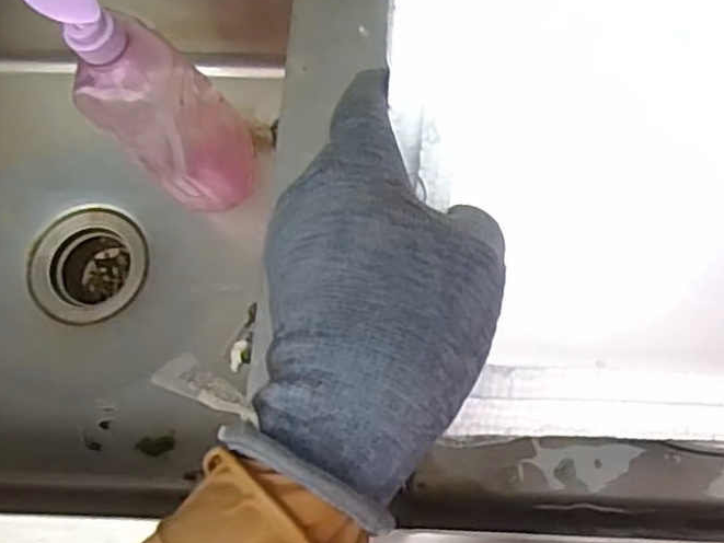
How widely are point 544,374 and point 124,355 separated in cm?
64.6

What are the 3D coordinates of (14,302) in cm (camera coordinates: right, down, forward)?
(-33.6, 3.0, 80.2)

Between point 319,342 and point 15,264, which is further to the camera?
point 15,264

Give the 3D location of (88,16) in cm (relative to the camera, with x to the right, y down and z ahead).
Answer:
(-16.9, -16.2, 50.4)

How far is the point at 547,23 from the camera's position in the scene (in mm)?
471

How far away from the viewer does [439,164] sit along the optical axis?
1.572 feet

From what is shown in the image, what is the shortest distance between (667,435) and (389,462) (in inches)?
4.35

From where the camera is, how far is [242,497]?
187 mm

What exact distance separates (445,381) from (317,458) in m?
0.037

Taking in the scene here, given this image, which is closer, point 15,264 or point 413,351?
point 413,351

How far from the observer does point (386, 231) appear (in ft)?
0.677

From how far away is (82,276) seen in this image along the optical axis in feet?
2.636

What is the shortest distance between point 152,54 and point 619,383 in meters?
0.473

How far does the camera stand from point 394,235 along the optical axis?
20.6 centimetres

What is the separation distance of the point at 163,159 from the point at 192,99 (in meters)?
0.089

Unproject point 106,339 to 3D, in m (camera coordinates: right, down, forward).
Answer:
(-0.250, 0.068, 0.802)

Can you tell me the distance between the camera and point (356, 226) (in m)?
0.207

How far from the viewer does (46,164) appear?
0.816 metres

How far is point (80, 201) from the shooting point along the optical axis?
0.813 metres

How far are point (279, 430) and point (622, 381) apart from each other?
4.54 inches
